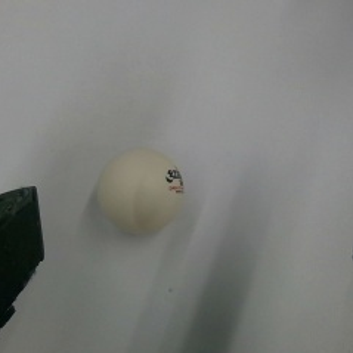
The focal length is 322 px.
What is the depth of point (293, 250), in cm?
16.0
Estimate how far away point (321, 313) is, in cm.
15.0
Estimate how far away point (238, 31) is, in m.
0.204
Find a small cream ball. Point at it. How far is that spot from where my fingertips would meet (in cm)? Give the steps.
Where the fingertips would meet: at (197, 198), depth ≈ 11.4 cm
Small cream ball: at (142, 191), depth ≈ 14.0 cm
Forward = object depth - fingertip depth = 14.0 - 11.4 = 2.6 cm
Right of the fingertips ≈ -2.2 cm
Down from the fingertips ≈ -0.1 cm
Total distance = sqrt(forward^2 + right^2 + down^2) = sqrt(2.6^2 + (-2.2)^2 + (-0.1)^2) = 3.4 cm
